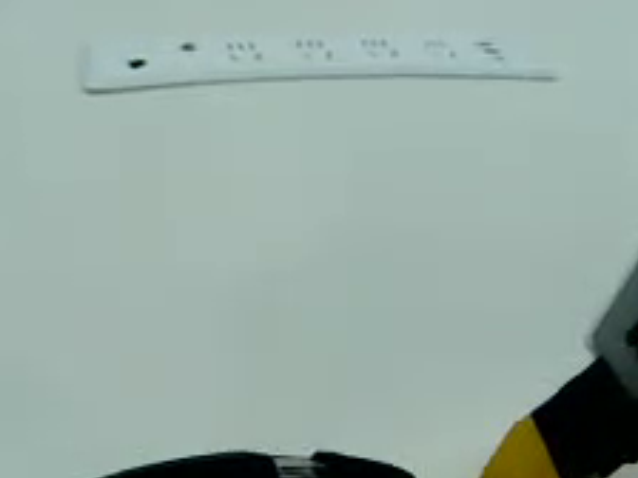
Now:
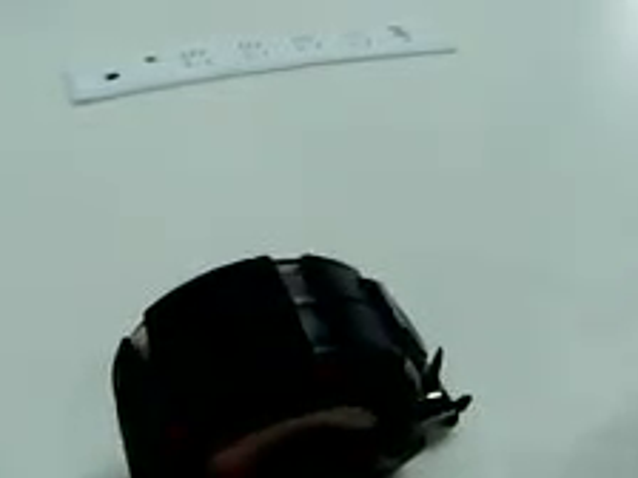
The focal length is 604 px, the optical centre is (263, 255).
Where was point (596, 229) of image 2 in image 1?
out of view
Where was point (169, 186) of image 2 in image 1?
[182, 214]
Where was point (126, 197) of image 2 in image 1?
[126, 223]
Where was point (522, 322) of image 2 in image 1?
hidden
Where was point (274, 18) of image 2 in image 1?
[344, 16]
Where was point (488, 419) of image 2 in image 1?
out of view
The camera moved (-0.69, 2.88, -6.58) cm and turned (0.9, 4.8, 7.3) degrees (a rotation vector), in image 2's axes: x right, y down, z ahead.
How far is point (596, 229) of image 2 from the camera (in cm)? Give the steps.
In image 1: out of view, so can't triangulate
Depth by eye ≈ 30.5 cm
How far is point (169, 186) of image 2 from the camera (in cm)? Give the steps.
In image 1: (182, 214)
Lens distortion: small
Corrected for the turn = (182, 214) rotated by (-0.9, -4.8, -7.3) degrees = (126, 237)
Disparity in y = 237 − 186 = 51 px
Pixels from centre = 237 − 255 = -18 px
Depth = (focal length × move down − pixels from centre × move ahead) ÷ disparity = (604 × 2.88 − (-18) × (-6.58)) ÷ 51 = (1739.52 − 118.44) ÷ 51 = 1621.08 ÷ 51 = 31.8 cm
